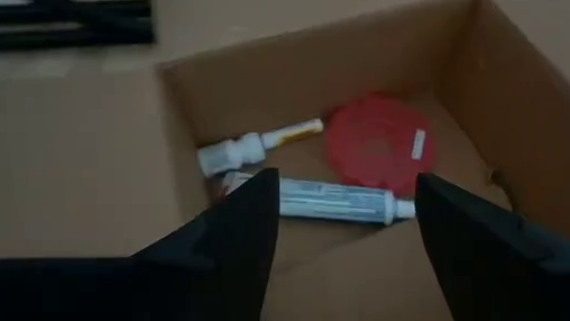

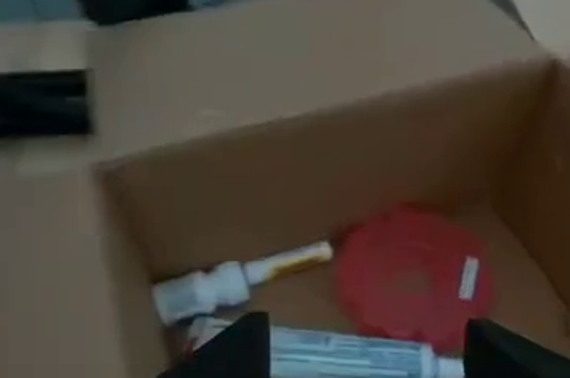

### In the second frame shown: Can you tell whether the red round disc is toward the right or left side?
right

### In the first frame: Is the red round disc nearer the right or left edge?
right

